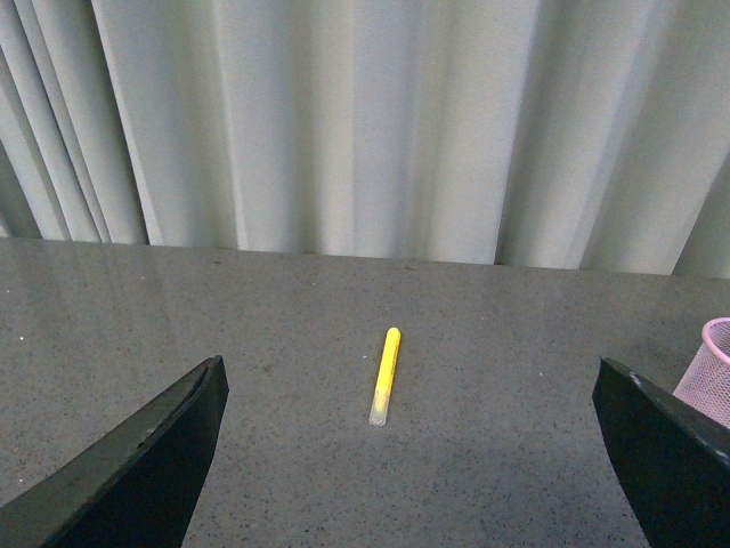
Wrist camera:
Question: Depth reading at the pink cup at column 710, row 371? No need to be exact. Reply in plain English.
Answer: Maybe 0.40 m.

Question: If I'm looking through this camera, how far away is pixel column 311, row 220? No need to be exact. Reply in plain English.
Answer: 0.69 m, roughly.

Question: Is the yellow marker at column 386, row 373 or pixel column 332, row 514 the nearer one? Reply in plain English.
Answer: I'd say pixel column 332, row 514.

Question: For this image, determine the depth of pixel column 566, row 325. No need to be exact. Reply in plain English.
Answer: Looks like 0.56 m.

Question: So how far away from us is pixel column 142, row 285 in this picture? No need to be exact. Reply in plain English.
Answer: 0.60 m or so.

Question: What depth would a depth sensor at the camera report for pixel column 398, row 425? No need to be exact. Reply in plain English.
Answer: Somewhere near 0.42 m.

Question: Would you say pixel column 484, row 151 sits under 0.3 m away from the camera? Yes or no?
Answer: no

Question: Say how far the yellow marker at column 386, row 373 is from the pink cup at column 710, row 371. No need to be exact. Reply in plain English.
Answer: Around 0.29 m, point to point.

